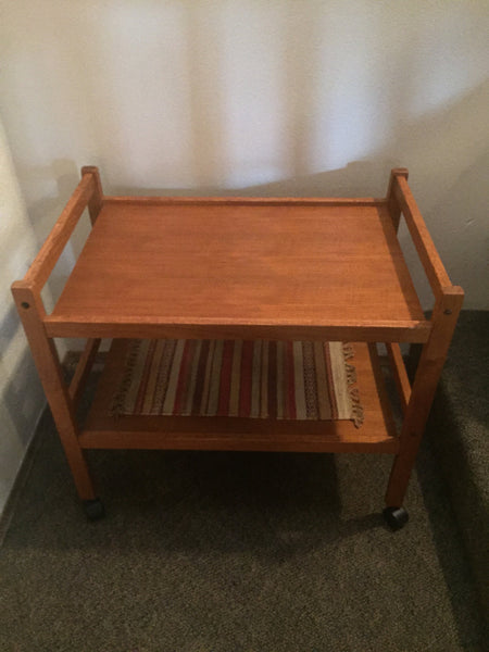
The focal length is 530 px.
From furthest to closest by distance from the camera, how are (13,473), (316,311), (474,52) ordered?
(13,473) → (474,52) → (316,311)

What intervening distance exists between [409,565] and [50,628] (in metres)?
0.77

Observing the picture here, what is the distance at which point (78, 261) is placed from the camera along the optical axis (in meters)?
1.08

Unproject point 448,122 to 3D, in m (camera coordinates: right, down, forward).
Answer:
(0.46, -0.46, 1.21)

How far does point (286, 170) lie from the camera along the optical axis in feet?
4.24

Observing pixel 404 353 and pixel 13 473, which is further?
pixel 404 353

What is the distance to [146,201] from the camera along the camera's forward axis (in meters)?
1.25

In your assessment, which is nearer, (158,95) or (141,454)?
(158,95)

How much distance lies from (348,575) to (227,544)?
274 millimetres

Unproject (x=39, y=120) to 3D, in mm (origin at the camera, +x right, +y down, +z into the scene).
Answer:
(-467, -470, 1220)

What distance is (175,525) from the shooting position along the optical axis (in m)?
1.26

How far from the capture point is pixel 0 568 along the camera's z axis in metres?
1.19

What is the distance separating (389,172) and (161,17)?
0.61 m

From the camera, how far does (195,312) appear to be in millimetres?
942

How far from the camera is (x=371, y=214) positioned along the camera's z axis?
3.96 feet

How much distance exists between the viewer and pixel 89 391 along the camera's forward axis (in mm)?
1574

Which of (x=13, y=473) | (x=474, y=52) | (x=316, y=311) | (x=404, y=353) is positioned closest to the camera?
(x=316, y=311)

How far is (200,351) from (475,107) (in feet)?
2.76

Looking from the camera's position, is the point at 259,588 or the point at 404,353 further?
the point at 404,353

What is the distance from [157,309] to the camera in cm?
95

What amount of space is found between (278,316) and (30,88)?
2.54ft

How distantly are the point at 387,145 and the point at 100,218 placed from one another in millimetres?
685

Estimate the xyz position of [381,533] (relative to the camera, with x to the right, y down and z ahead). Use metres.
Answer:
(0.32, 0.48, 1.24)
